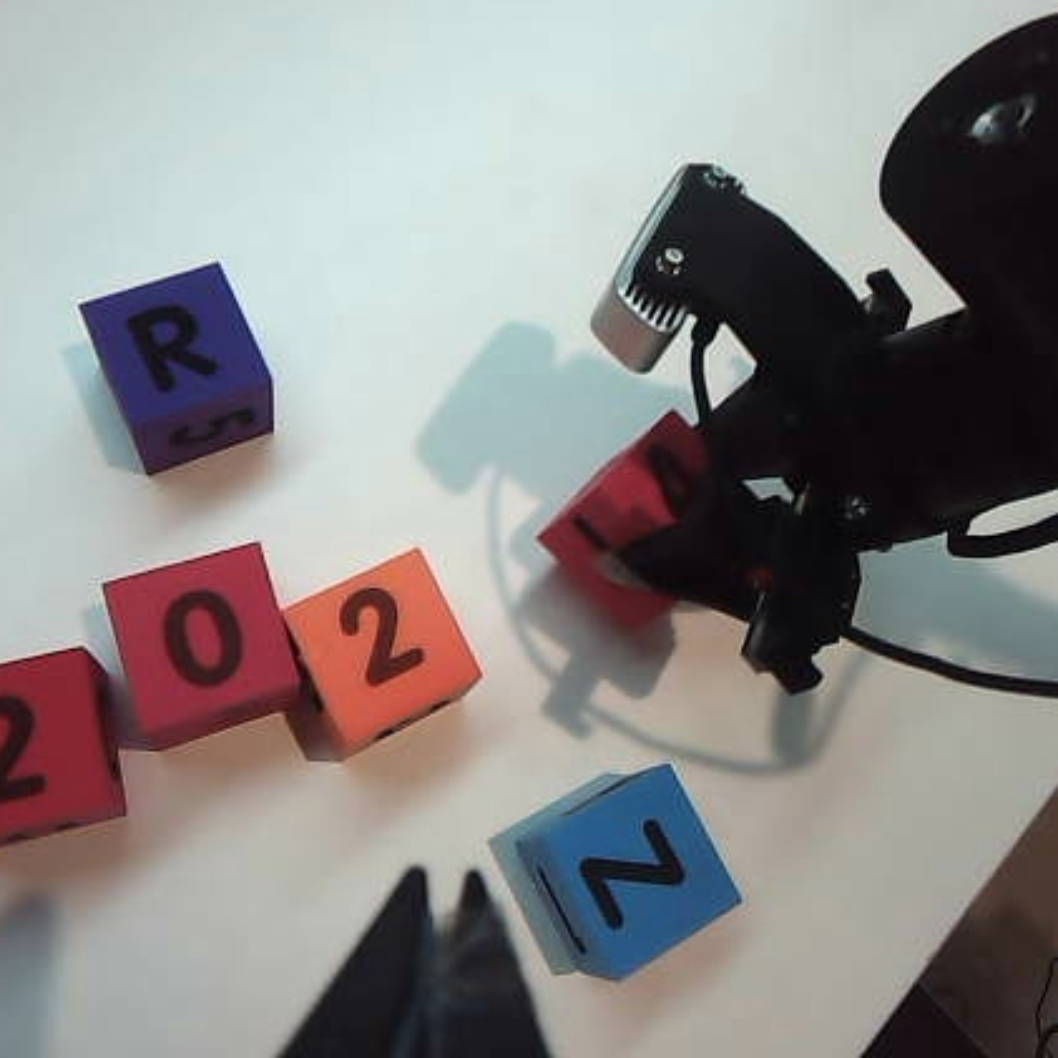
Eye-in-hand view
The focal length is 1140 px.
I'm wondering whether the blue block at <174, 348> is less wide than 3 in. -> Yes.
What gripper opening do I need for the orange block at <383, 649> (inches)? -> 2.0
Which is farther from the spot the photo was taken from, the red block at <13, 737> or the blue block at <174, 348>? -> blue block
